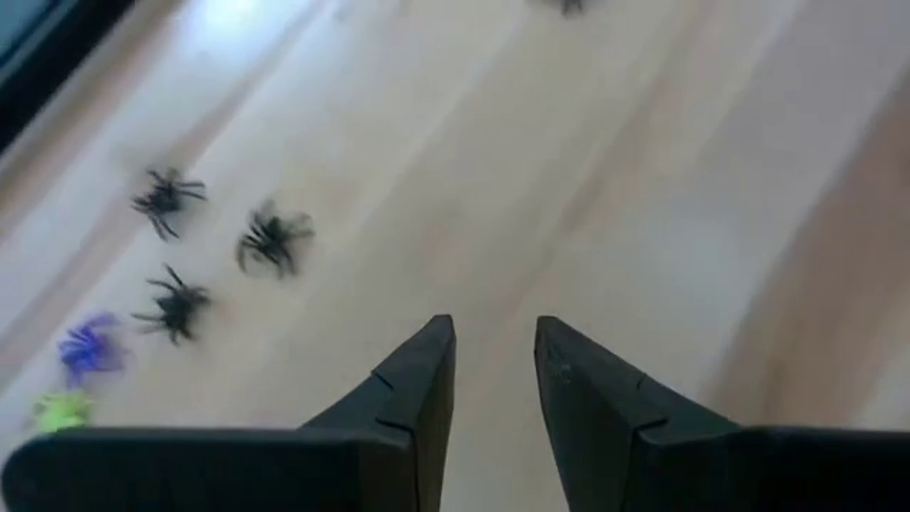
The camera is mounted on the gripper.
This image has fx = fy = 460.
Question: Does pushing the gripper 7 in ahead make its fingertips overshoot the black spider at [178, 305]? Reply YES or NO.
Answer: YES.

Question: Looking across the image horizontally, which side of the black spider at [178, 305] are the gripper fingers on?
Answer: Right.

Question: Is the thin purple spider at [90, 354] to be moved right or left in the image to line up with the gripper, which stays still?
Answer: Right.

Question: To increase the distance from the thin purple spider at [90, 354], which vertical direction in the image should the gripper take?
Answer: Up.

